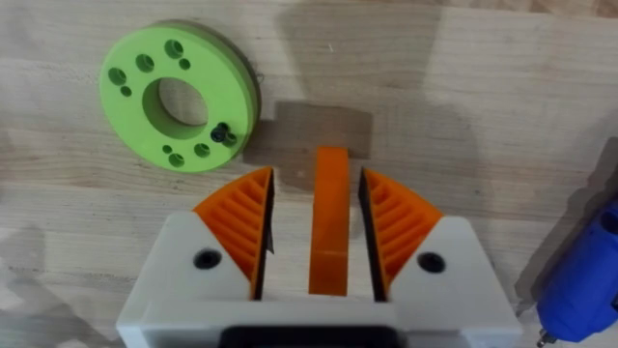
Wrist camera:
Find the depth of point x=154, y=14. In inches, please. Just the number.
7.8
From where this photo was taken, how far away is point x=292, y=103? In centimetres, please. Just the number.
22.0
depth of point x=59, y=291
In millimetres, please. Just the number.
319
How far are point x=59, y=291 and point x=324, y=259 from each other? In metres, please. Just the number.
0.286
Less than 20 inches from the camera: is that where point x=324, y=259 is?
yes
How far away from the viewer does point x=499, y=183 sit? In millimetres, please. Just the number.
242
